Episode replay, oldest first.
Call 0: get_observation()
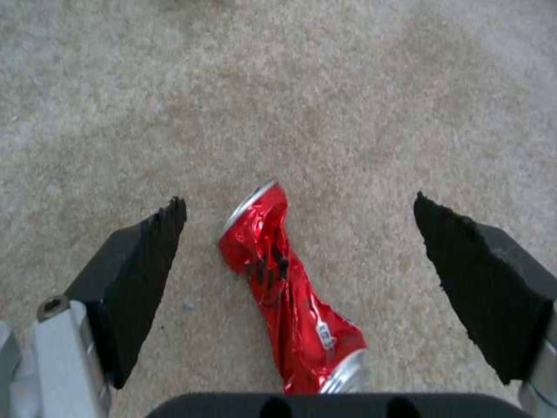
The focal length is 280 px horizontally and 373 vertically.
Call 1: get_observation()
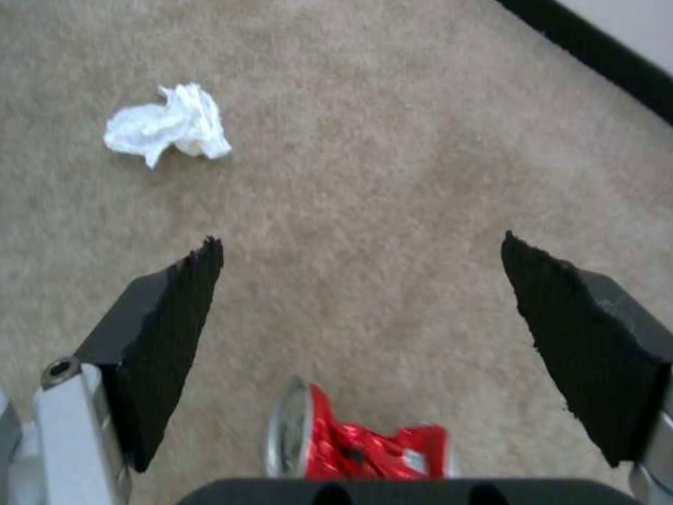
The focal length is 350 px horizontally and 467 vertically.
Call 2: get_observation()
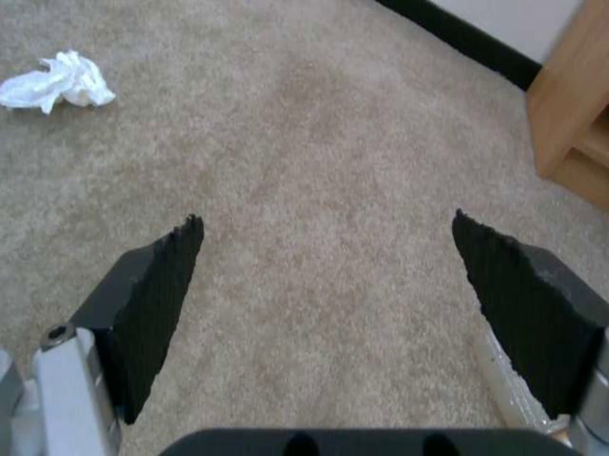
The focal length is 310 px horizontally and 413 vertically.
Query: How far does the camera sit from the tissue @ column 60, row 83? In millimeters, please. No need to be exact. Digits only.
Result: 345
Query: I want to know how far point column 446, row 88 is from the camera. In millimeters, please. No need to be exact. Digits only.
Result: 678
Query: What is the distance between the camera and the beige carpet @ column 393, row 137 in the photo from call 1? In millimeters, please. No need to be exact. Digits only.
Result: 434
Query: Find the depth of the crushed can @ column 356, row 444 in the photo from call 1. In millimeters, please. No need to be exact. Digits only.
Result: 200
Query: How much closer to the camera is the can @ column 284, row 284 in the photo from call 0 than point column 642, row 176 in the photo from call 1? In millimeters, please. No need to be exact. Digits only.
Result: 366
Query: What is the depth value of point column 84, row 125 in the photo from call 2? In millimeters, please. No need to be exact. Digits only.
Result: 363
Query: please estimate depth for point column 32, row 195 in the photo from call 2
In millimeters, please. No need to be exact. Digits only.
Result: 301
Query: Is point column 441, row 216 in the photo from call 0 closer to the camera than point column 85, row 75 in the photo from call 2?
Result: yes
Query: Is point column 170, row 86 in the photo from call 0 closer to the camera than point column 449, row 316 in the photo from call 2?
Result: yes
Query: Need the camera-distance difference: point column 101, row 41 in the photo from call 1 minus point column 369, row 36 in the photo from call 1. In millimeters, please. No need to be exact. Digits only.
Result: -155
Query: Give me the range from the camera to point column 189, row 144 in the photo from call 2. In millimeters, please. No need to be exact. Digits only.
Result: 392
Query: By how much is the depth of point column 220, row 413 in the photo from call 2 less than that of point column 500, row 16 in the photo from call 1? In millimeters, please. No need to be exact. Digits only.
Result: 481
